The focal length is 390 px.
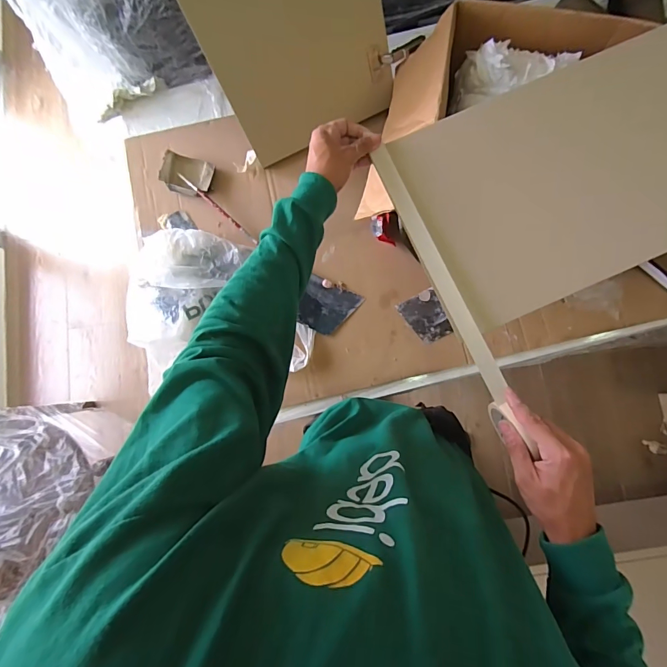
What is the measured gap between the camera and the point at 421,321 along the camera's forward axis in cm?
73.2

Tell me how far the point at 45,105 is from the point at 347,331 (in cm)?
204.7

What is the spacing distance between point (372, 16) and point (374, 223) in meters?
0.347

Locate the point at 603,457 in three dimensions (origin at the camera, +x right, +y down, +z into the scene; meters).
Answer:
(1.048, 0.478, 1.446)

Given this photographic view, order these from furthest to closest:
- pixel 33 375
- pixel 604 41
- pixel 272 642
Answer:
pixel 33 375, pixel 604 41, pixel 272 642

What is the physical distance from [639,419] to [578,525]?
1.343 meters

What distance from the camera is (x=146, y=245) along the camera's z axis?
2.349ft

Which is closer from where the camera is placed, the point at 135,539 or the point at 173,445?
the point at 135,539

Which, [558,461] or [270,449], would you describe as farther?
[270,449]

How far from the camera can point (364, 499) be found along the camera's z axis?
0.373 metres

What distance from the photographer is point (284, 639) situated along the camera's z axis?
0.650ft

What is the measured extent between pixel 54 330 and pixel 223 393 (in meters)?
1.633

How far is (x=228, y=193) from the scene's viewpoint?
2.627 feet

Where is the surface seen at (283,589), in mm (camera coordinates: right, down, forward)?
(-26, 140, 221)

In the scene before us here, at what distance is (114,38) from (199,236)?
1.375 ft

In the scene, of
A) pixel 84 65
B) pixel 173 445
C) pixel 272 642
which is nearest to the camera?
pixel 272 642

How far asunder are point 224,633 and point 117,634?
0.044 metres

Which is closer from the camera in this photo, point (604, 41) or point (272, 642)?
point (272, 642)

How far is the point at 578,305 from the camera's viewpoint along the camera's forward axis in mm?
719

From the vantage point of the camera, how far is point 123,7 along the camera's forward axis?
0.696 metres

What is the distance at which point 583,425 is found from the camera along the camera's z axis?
1.482m

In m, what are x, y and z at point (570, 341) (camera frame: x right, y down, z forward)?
(0.448, 0.013, 0.701)

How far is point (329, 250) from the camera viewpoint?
2.527ft
